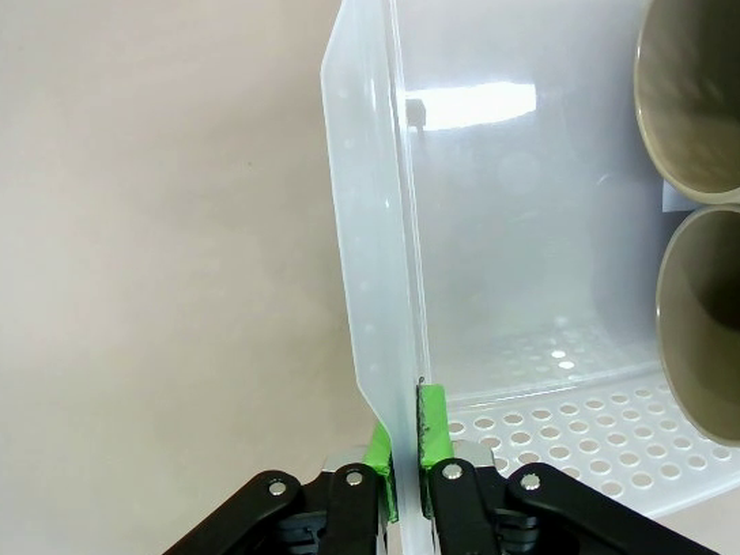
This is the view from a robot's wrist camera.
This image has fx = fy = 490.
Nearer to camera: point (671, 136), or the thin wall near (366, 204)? The thin wall near (366, 204)
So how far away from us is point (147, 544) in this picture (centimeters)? Approx. 26.7 cm
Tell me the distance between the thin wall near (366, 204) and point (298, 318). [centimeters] Approx. 11.3 cm
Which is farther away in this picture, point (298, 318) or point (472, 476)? Point (298, 318)
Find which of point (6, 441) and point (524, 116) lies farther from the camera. Point (6, 441)
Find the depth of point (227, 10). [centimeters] Approx. 17.5 cm
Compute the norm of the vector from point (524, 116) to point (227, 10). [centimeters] Approx. 12.8 cm
